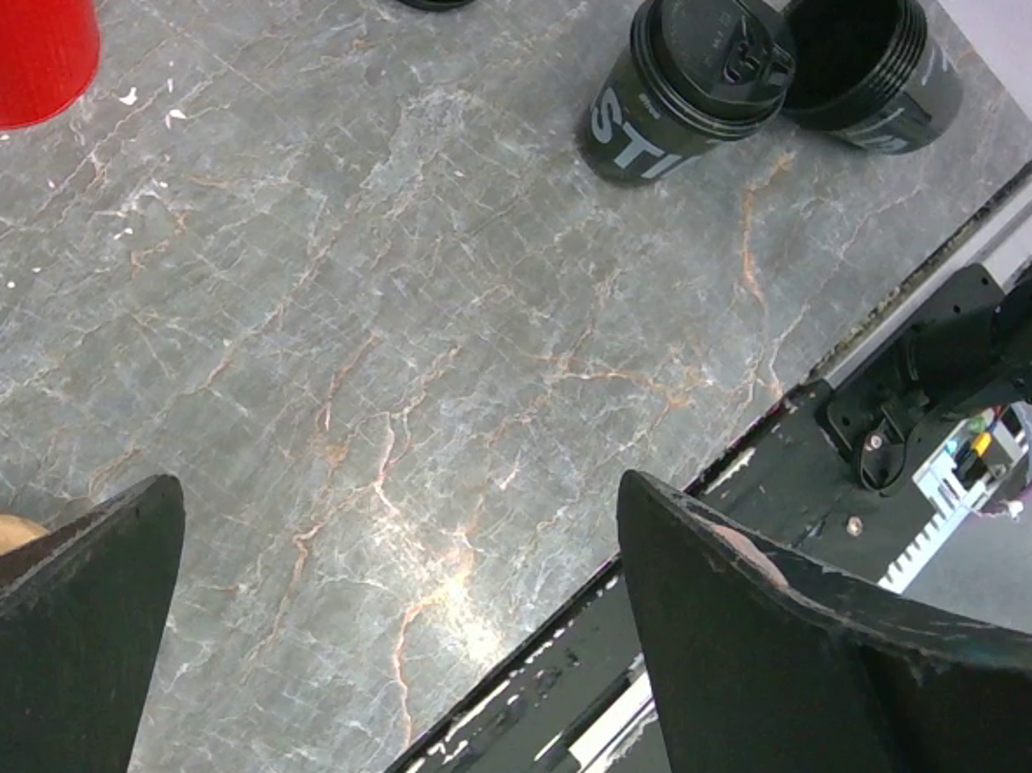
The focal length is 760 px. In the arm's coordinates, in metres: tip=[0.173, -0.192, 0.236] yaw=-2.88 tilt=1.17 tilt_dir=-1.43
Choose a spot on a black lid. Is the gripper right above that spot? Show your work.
Black lid: pixel (720, 35)
Where the gripper would land: (275, 559)
Gap right in the image ≈ 0.204 m
Gap up in the image ≈ 0.255 m
Image right, in the arm's axes = (cos(yaw), sin(yaw)) = (cos(-2.88), sin(-2.88)) = (-0.966, -0.259)
Image up, in the arm's axes = (-sin(yaw), cos(yaw)) = (0.259, -0.966)
Move = gap right * image right + gap up * image up = 0.204 * (-0.966, -0.259) + 0.255 * (0.259, -0.966) = (-0.131, -0.299) m
Target = tip + move = (0.173, -0.192) + (-0.131, -0.299) = (0.042, -0.491) m
Length of the move = sqrt((-0.131)^2 + (-0.299)^2) = 0.326 m
Lined up (within 0.02 m)? 0.326 >= 0.02, so no
